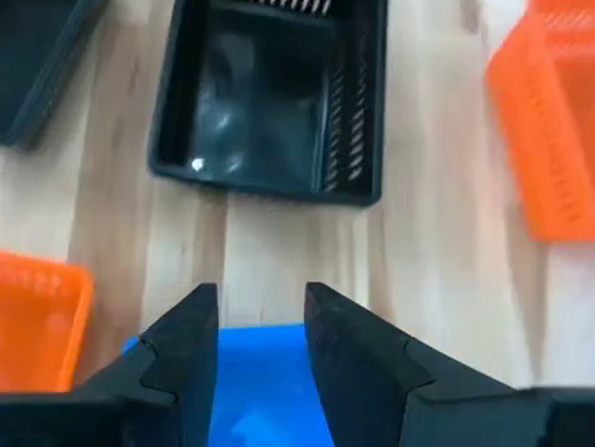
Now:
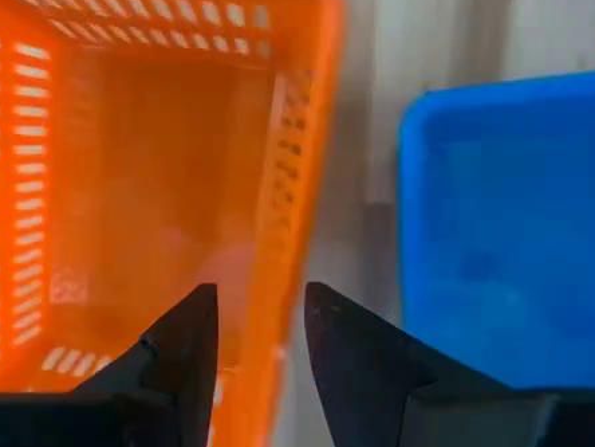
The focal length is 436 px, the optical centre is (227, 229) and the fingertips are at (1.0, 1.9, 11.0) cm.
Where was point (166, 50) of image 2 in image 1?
out of view
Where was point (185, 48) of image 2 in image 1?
[10, 286]
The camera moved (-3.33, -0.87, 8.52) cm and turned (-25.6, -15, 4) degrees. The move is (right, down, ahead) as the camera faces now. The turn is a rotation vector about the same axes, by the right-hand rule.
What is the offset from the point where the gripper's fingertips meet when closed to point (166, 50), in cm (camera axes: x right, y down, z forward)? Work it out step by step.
Match in image 1: out of view, so can't triangulate
Estimated depth: about 15.3 cm
Right of the camera = (x - centre x) * depth / focal length = (166 - 227) * 15.3 / 436 = -2.1 cm
Down from the camera = (y - centre y) * depth / focal length = (50 - 229) * 15.3 / 436 = -6.3 cm
Offset = (right, down, depth) - fingertips = (-2.1, -6.3, 15.3) - (1.0, 1.9, 11.0) = (-3.1, -8.2, 4.3) cm
Is that point where the fingertips would close? no
